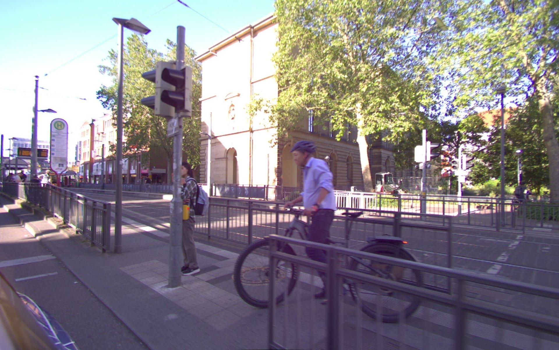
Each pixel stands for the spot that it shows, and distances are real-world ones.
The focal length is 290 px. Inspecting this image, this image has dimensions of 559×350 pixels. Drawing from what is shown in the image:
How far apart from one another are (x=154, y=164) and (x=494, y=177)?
138 ft

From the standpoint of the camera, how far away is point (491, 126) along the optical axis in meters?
26.8

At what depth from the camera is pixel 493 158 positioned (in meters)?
22.0

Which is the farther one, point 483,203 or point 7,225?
point 7,225

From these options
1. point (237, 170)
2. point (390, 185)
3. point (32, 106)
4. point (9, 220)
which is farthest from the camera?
point (237, 170)

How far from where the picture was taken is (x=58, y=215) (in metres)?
8.55

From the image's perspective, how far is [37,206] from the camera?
11.6m

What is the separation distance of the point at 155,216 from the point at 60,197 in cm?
327

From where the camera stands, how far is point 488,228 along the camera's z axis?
940 centimetres

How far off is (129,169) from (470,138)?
5775 cm

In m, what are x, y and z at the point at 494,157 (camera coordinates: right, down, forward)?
(17.08, -1.28, 22.65)

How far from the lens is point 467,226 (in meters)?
9.36

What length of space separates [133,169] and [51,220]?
54.8 meters

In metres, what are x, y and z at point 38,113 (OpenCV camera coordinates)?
(-11.94, -2.96, 14.68)

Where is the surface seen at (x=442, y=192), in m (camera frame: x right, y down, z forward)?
(26.14, 2.79, 45.46)

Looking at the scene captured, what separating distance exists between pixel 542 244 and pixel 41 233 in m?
12.3

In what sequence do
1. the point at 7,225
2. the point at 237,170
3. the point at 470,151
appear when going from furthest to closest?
the point at 237,170 → the point at 470,151 → the point at 7,225

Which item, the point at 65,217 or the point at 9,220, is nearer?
the point at 65,217

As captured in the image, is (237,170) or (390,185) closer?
(390,185)

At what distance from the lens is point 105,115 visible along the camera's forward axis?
73.7 metres

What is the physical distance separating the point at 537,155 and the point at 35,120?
36.3 meters

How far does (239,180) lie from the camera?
28.6 meters

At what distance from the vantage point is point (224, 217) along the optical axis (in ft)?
37.0
